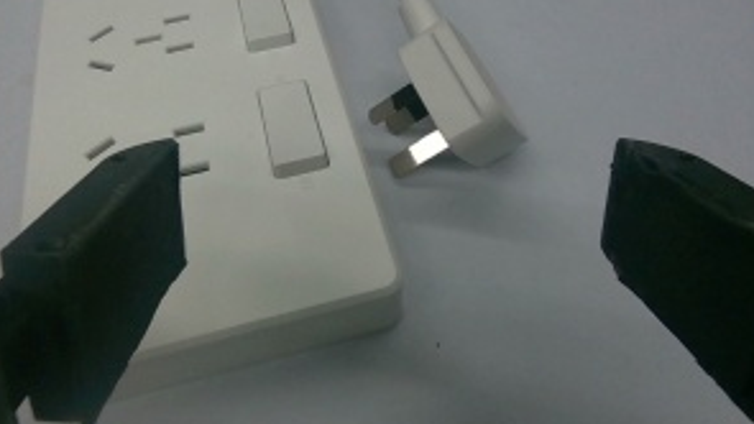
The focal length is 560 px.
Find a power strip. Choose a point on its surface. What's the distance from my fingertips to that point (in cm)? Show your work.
Where the fingertips would meet: at (385, 167), depth ≈ 11.2 cm
Power strip: at (182, 52), depth ≈ 16.5 cm
Forward = object depth - fingertip depth = 16.5 - 11.2 = 5.3 cm
Right of the fingertips ≈ -5.6 cm
Down from the fingertips ≈ -3.1 cm
Total distance = √(forward² + right² + down²) = √(5.3² + (-5.6)² + (-3.1)²) = 8.3 cm
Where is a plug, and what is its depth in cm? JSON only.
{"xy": [448, 93], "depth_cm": 14.2}
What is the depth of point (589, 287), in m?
0.144
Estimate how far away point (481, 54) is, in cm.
19.2
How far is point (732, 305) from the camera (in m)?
0.069
